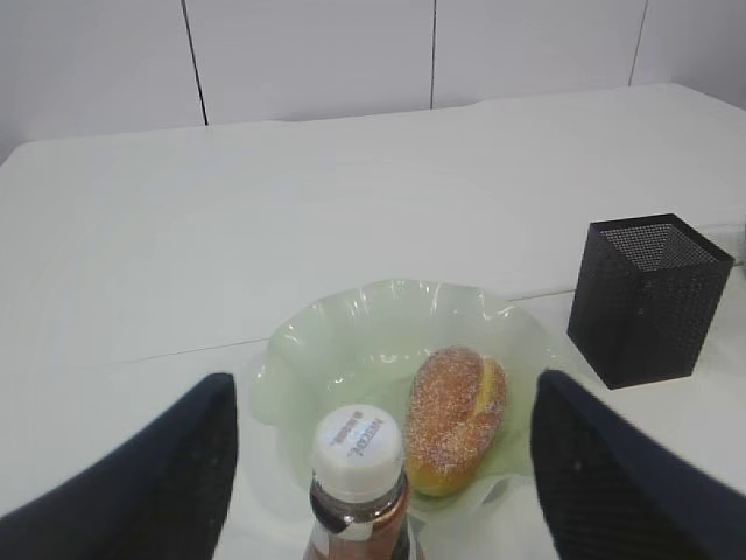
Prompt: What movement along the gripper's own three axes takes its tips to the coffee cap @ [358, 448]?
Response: Left: 0.8 centimetres, down: 5.8 centimetres and forward: 6.0 centimetres.

